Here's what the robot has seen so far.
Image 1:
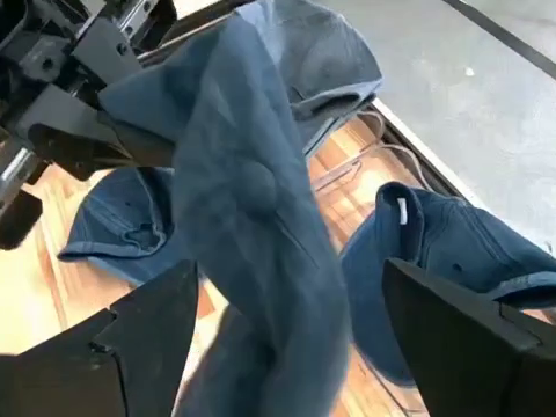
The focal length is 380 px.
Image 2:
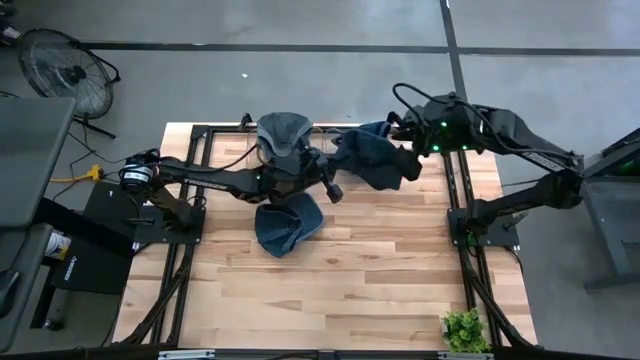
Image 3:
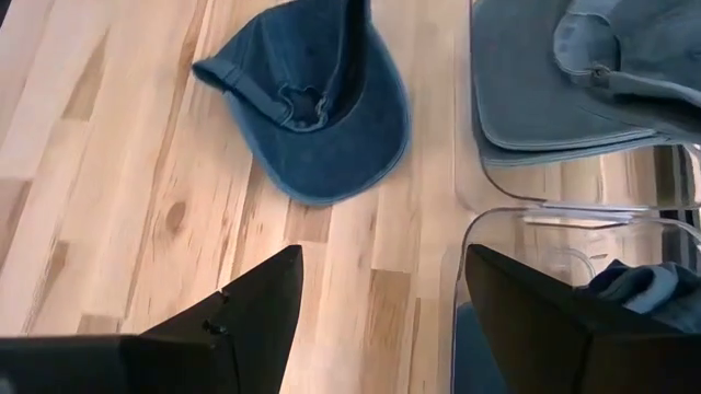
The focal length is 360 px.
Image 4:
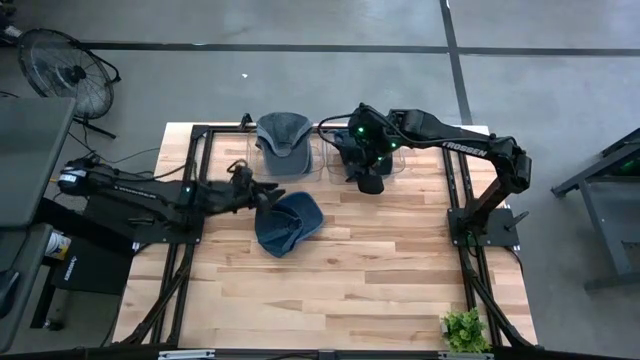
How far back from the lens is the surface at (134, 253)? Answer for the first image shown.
Approximately 48.3 centimeters
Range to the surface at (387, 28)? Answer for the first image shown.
Approximately 197.0 centimeters
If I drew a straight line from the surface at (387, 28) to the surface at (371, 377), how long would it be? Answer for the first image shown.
Approximately 197.1 centimeters
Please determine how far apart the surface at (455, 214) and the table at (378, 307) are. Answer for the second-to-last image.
Approximately 11.9 centimeters
